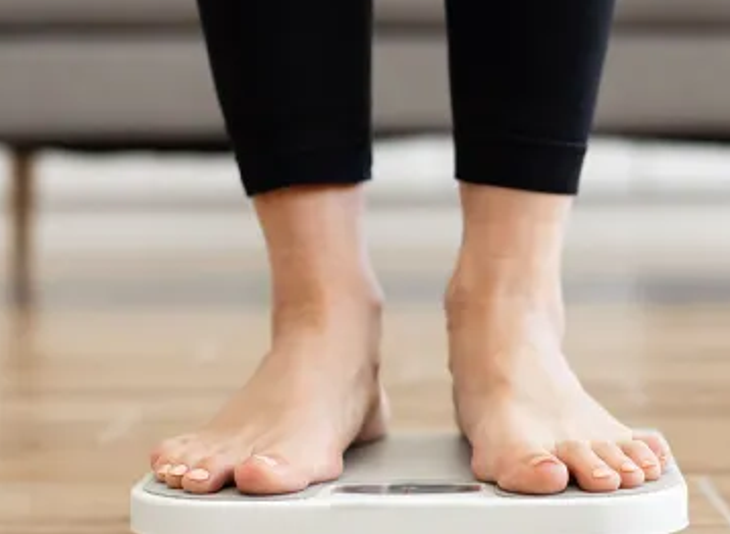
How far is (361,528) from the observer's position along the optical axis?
2.26 ft

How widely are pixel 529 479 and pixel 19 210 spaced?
1.86 m

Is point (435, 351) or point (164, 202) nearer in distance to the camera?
point (435, 351)

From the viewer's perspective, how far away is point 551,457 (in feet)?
2.38

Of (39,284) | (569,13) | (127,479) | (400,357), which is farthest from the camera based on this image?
(39,284)

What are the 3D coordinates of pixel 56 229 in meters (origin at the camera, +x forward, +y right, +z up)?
(3.79, -0.74, 0.09)

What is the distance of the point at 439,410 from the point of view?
123 centimetres

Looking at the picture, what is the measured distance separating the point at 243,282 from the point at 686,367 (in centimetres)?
117

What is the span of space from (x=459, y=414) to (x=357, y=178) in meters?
0.14

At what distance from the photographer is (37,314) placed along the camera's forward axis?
6.73 feet

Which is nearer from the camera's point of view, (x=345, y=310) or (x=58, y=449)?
(x=345, y=310)

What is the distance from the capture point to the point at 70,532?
81cm

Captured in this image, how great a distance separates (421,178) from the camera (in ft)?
12.3

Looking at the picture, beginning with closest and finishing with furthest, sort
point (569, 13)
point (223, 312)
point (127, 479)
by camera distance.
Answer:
point (569, 13), point (127, 479), point (223, 312)

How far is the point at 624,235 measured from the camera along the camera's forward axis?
11.8ft

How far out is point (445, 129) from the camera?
2015mm

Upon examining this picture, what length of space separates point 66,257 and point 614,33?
1497 millimetres

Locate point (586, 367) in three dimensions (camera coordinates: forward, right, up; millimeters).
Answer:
(1481, 210, -96)

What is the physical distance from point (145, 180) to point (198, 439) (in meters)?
3.04

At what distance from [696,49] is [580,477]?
4.54 ft

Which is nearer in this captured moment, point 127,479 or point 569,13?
point 569,13

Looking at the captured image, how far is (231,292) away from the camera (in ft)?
7.71

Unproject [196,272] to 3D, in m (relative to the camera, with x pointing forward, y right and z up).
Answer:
(2.77, -0.30, -0.01)
